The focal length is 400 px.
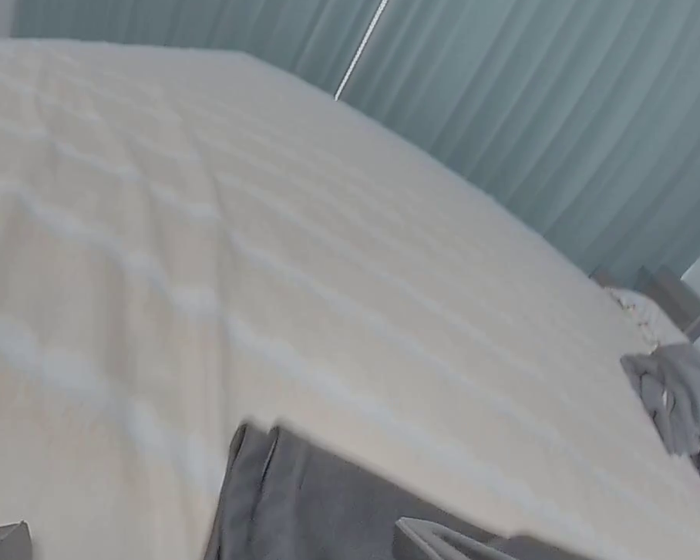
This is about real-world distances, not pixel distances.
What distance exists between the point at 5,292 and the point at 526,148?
1.704m

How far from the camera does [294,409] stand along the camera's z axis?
17.8cm

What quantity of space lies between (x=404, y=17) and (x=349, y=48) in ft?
0.741

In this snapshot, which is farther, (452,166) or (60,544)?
(452,166)

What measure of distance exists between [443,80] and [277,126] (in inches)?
44.34

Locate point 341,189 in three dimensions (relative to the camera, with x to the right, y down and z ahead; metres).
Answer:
(-0.007, -0.103, 0.466)

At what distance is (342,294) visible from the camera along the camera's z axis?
283 mm

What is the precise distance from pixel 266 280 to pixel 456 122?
1465 millimetres

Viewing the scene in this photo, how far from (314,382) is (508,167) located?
5.187ft

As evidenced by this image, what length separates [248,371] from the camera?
17.7 centimetres

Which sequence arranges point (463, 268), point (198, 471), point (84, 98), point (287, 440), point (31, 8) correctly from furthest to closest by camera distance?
point (31, 8) > point (463, 268) > point (84, 98) > point (287, 440) > point (198, 471)

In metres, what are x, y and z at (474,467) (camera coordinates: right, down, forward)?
(0.079, 0.106, 0.227)

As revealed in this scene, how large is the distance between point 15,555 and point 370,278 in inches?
11.59

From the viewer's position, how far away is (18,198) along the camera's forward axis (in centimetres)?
16.7

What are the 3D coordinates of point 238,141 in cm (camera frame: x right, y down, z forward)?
(-11.3, -15.3, 41.7)

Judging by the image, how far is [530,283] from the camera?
2.179 feet

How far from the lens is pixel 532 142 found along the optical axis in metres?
1.523

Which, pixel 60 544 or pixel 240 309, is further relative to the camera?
pixel 240 309

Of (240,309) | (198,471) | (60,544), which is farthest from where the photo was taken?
(240,309)

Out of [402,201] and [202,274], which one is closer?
[202,274]

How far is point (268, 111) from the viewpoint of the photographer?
0.611 metres

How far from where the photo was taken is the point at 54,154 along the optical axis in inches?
8.60

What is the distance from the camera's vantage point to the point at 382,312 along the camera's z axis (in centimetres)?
29.7
